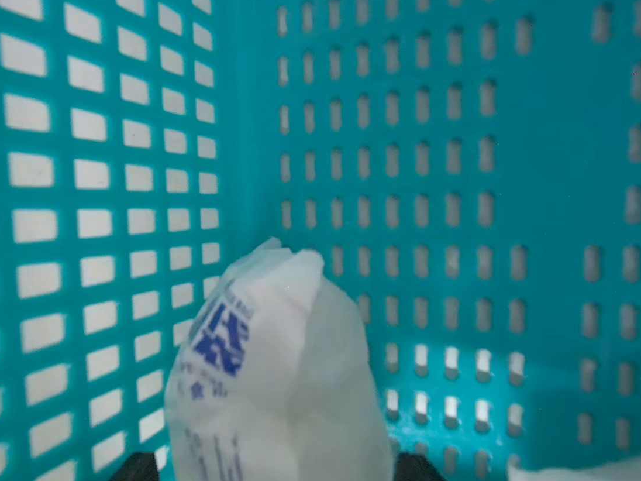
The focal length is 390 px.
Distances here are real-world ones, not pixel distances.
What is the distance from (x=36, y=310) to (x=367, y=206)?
0.323ft

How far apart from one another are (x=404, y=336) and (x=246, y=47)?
10.5cm

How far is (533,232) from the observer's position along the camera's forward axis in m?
0.125

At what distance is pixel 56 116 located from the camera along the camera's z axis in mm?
76

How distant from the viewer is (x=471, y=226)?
12.8cm

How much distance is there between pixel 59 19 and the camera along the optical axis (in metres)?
0.076

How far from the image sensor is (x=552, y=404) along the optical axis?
0.419 feet

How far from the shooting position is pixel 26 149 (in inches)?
2.77

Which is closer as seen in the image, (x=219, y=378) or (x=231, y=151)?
(x=219, y=378)

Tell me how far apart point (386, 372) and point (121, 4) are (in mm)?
126

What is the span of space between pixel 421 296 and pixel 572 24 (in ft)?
0.269

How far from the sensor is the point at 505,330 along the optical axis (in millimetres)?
129

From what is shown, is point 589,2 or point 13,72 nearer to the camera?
point 13,72

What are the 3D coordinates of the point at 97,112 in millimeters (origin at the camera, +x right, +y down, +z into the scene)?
(-51, -27, 85)

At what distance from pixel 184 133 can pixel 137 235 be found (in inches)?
1.26

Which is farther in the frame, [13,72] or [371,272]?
[371,272]

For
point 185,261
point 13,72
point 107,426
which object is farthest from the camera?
point 185,261

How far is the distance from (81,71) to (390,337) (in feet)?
0.371

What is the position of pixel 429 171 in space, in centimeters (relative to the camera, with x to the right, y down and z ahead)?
(3.3, -2.0, 13.0)

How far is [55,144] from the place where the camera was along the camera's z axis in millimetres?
76

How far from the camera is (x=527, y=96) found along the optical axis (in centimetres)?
12.3

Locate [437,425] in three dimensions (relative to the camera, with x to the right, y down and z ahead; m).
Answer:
(0.037, 0.057, 0.135)

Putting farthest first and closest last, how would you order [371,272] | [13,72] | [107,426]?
[371,272] → [107,426] → [13,72]
